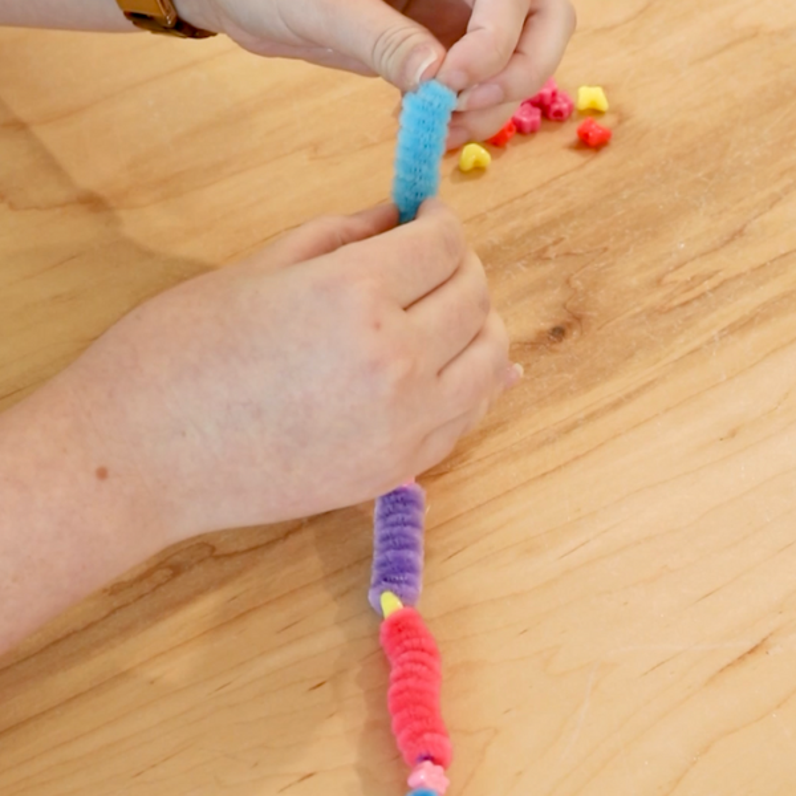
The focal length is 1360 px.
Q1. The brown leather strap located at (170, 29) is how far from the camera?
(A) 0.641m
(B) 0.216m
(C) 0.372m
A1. (C)

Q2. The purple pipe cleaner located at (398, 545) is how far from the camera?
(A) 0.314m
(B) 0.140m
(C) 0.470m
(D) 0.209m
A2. (A)

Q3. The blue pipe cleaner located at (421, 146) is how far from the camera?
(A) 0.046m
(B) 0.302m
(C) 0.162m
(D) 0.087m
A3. (B)

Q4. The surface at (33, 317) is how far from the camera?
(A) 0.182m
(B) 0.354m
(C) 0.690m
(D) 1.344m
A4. (B)

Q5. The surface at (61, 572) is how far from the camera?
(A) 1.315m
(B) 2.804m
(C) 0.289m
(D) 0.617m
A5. (C)

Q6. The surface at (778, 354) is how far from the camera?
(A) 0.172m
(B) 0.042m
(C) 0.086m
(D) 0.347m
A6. (D)

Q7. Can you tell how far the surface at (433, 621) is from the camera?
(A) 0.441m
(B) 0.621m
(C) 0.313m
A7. (C)

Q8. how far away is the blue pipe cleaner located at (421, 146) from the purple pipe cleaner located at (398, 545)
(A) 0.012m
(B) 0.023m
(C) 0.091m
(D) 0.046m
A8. (C)

